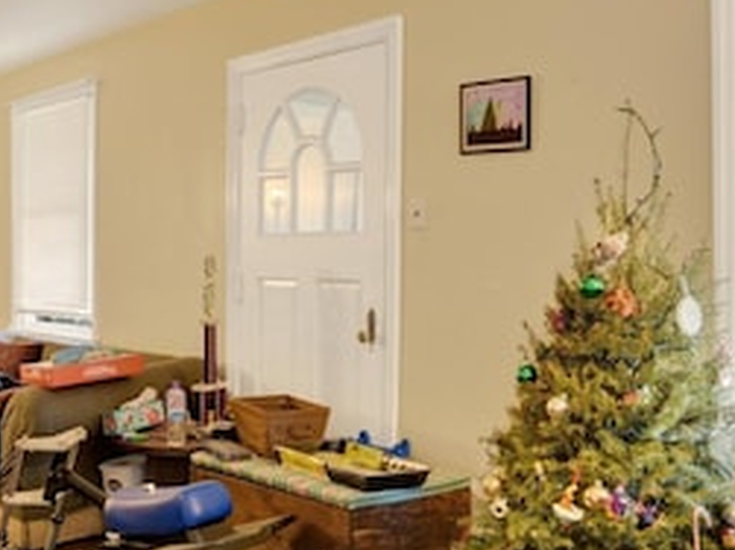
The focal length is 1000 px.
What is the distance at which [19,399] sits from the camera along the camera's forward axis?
401 centimetres

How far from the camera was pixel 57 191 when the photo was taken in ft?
20.0

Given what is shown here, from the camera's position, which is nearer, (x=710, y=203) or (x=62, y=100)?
(x=710, y=203)

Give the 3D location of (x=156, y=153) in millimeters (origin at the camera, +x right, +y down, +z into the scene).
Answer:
(-1120, -641, 5171)

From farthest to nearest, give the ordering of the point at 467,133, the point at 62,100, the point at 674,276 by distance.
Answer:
the point at 62,100 > the point at 467,133 > the point at 674,276

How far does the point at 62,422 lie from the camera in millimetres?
4054

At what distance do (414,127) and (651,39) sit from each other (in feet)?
3.26

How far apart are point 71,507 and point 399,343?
1.57m

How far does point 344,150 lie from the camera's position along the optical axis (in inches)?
165

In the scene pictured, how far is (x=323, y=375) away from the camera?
4.25m

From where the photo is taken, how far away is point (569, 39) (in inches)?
132

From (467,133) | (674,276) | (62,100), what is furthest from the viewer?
(62,100)

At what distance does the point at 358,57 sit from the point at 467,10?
584 mm

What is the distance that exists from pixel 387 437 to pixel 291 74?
164 cm

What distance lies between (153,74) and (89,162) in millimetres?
857

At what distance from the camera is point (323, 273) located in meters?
4.26

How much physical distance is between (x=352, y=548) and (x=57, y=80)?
396 centimetres

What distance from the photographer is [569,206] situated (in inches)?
133

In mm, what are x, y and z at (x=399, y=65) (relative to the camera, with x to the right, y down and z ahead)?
(112, -811, 3904)

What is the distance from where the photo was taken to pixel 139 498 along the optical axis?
10.4ft

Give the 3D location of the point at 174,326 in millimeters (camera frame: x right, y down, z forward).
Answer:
(-1002, 263, 5063)

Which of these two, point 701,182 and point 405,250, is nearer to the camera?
point 701,182
